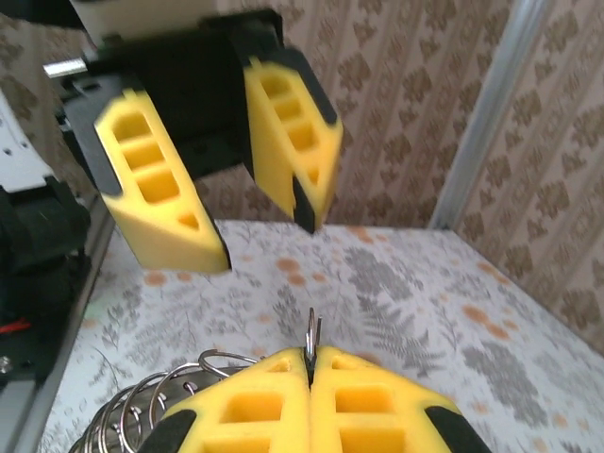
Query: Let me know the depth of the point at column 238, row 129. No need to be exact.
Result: 173 mm.
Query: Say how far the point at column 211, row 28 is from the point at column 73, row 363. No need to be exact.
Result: 363 mm.
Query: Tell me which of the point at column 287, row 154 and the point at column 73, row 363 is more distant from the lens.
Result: The point at column 73, row 363.
